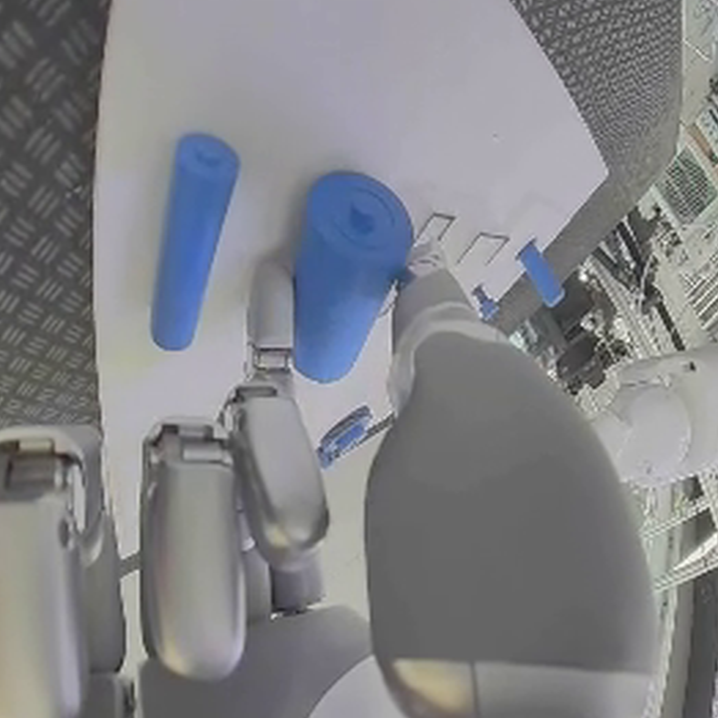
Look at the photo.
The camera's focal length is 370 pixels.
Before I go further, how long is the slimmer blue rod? Around 0.048 metres, longest side.
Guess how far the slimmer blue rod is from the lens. The depth is 0.078 metres.
